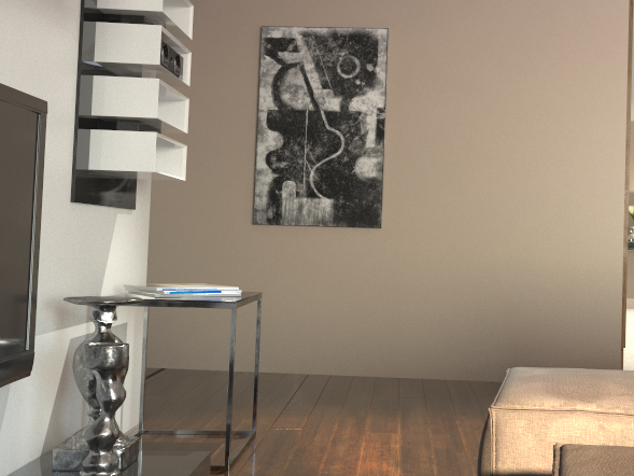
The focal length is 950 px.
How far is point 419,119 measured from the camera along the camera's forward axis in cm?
548

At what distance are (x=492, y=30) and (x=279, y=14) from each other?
4.16ft

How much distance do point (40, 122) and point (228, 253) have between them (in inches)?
128

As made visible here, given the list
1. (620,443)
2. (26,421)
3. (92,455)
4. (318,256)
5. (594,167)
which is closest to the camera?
(620,443)

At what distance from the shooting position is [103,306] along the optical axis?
2.89 metres

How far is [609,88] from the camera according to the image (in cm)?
520

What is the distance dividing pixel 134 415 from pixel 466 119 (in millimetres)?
2497

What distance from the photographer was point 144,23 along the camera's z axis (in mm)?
3409

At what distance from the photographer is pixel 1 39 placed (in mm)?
2639

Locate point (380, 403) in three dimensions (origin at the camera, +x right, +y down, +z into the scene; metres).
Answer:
(0.31, 0.80, 4.63)

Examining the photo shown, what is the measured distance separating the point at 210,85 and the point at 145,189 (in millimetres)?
1841

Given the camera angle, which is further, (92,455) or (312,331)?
(312,331)

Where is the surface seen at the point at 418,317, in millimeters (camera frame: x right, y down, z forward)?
(580, 457, 5466)

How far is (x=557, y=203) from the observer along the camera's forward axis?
5273 millimetres

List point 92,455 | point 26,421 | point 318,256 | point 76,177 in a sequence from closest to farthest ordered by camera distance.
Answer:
point 92,455 → point 26,421 → point 76,177 → point 318,256

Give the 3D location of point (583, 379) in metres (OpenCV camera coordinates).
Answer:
(0.73, 0.39, 2.55)

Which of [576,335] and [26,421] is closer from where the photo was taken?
[26,421]

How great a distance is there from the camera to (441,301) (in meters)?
5.43

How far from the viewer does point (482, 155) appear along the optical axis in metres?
5.38

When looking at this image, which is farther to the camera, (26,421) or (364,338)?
(364,338)

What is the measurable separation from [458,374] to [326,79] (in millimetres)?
1871

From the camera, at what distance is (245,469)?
10.9 feet

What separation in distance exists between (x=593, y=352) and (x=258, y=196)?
7.00ft
